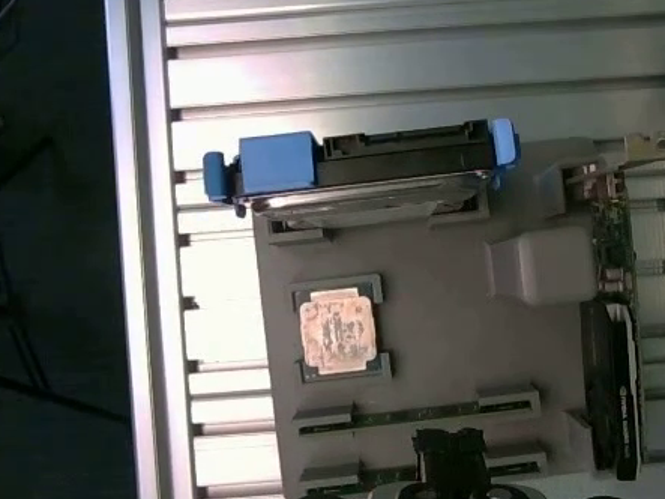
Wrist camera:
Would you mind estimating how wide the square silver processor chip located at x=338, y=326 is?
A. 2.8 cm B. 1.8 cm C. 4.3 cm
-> C. 4.3 cm
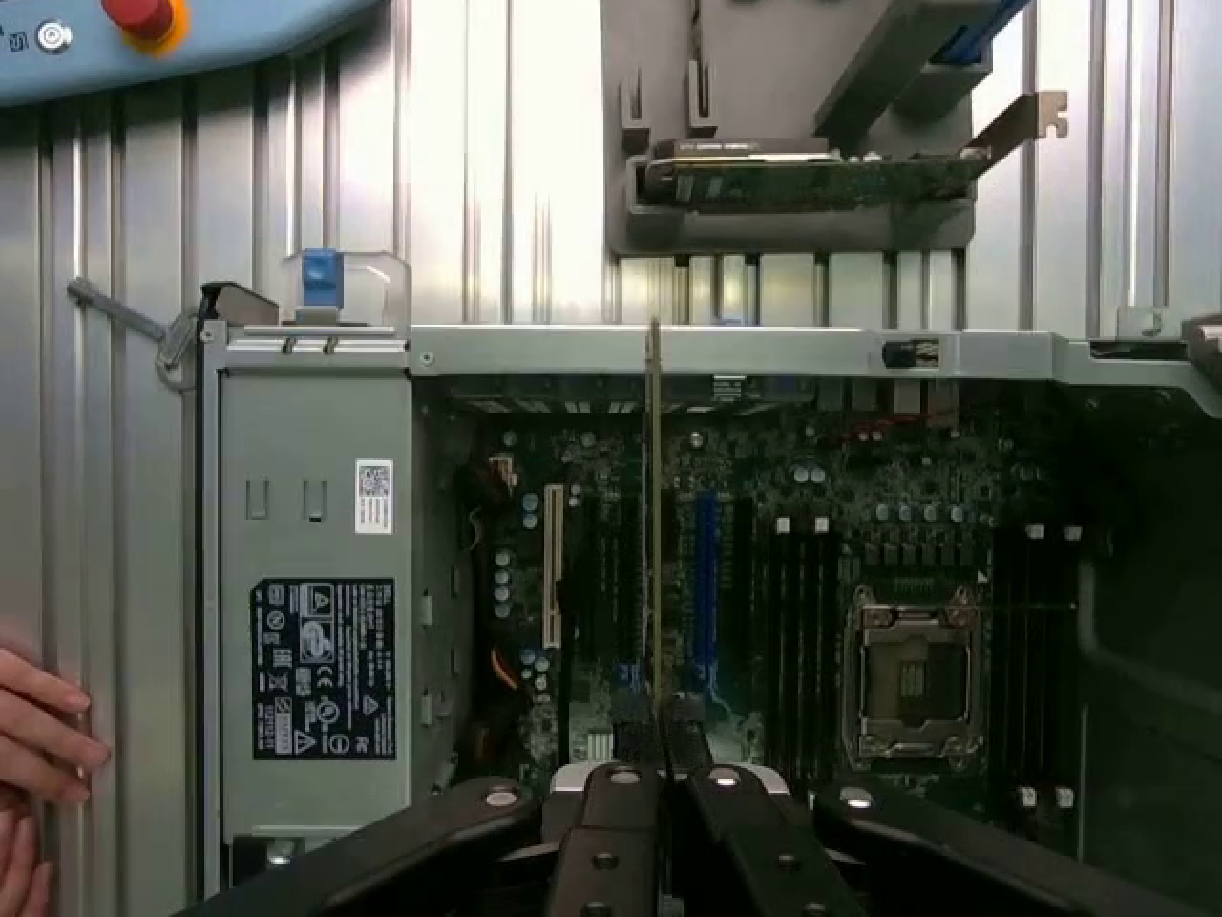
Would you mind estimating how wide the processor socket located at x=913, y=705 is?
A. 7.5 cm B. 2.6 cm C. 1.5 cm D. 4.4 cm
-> A. 7.5 cm
